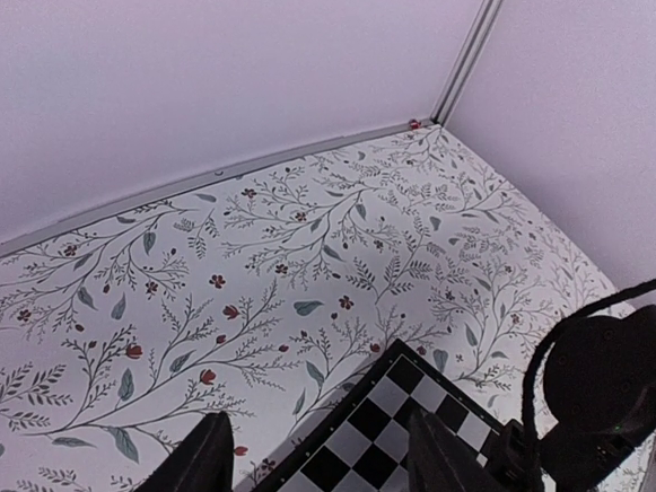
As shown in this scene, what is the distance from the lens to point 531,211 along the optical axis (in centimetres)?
66.9

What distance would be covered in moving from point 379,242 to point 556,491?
36.6cm

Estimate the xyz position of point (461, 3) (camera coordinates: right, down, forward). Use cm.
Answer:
(25.4, -45.4, 59.8)

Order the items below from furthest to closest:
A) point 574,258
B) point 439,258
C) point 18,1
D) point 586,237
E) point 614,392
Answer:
1. point 586,237
2. point 574,258
3. point 439,258
4. point 18,1
5. point 614,392

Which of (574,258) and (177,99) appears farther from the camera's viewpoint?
(574,258)

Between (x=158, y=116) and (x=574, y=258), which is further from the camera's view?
(x=574, y=258)

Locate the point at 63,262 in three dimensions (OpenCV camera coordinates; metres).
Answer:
(-0.288, 0.020, 0.352)

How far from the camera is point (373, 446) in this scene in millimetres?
309

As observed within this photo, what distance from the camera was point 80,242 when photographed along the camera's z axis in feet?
1.226

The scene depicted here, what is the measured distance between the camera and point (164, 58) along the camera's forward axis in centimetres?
35.5

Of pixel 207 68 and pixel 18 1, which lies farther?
pixel 207 68

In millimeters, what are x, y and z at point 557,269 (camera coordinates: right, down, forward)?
(390, 41, 576)

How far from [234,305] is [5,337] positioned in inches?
9.67

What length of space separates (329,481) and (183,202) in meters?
0.355

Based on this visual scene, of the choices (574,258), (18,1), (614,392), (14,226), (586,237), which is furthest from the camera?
(586,237)

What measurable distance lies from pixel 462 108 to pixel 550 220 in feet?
1.051

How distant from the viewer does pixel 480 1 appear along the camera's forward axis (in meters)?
0.625

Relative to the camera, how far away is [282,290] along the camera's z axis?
1.355 feet

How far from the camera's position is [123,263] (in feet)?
1.233

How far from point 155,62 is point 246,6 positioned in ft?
0.398

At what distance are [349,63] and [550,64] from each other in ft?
1.347

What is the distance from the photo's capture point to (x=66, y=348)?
29.7 centimetres

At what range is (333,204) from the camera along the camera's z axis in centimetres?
52.6
